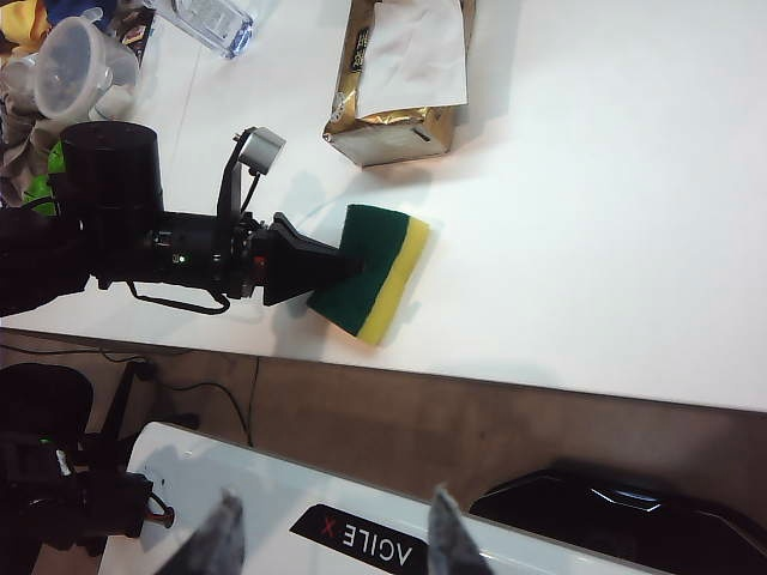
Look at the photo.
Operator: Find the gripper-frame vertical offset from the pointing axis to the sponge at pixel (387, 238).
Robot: 106 millimetres down
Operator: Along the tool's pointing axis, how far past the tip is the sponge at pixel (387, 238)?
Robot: approximately 314 millimetres
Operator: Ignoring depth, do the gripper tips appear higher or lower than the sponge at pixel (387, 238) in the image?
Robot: lower
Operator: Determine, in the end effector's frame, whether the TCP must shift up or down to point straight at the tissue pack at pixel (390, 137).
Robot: down
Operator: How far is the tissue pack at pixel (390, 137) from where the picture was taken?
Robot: approximately 430 millimetres
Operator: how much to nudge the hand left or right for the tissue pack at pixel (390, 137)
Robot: 1 millimetre to the right
